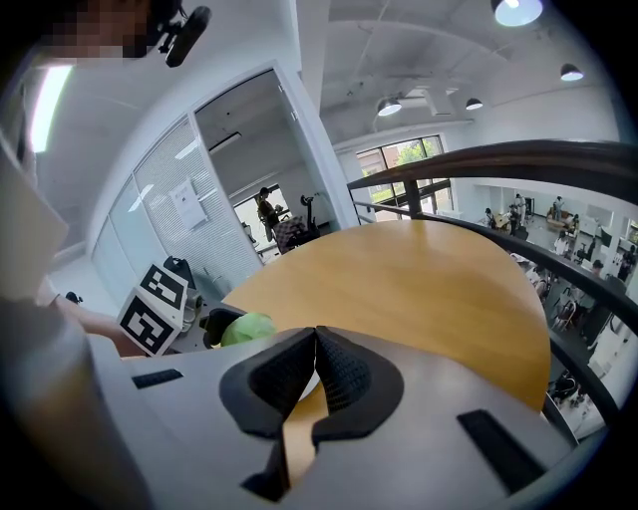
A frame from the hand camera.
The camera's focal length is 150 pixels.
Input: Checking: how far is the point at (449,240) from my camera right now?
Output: about 0.35 m
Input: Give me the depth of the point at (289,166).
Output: about 3.83 m
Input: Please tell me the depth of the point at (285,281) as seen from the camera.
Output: about 0.55 m
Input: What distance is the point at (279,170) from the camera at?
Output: about 3.84 m
